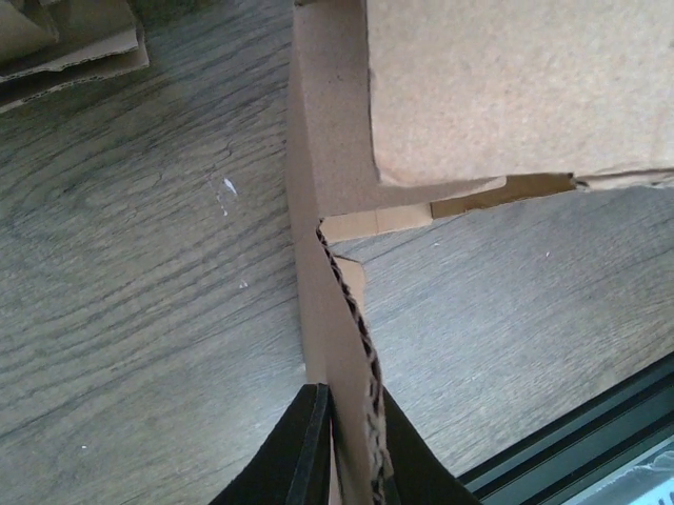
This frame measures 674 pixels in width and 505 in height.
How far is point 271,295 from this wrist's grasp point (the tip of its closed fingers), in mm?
183

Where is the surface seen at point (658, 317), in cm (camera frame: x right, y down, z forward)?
(25.1, 4.8, 32.2)

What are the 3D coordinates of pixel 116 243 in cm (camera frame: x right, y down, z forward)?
(-13.9, -0.8, 25.4)

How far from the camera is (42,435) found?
0.839 ft

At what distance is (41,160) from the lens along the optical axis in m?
0.243

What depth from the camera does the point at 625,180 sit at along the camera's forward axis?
0.202 ft

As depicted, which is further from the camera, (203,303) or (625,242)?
(625,242)

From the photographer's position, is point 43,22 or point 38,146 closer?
point 43,22

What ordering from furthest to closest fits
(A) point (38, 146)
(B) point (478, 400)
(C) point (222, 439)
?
(B) point (478, 400)
(C) point (222, 439)
(A) point (38, 146)

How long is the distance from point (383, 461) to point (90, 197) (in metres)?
0.256

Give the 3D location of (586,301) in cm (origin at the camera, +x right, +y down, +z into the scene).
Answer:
(18.5, 3.4, 31.0)

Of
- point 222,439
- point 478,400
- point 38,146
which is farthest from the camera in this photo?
point 478,400

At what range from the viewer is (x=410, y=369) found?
0.292 m

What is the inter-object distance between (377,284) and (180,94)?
174mm

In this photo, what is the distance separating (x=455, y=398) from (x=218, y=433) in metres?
0.168

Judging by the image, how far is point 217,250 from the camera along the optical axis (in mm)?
264

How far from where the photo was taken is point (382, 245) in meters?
0.281

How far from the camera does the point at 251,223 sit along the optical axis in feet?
0.871

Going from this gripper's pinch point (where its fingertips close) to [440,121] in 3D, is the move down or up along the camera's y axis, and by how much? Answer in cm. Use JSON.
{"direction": "up", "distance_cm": 5.2}

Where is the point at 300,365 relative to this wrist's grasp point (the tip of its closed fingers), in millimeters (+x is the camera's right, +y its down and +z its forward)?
(-28, 39, 184)

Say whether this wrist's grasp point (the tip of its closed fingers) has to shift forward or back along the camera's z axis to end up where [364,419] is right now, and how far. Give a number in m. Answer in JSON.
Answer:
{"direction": "back", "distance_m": 0.027}

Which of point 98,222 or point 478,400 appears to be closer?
point 98,222

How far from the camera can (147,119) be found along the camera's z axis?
250 mm

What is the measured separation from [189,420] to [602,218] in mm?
328

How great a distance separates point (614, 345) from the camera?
0.318 meters

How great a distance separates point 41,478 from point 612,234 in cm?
42.7

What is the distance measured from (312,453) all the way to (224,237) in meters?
0.217
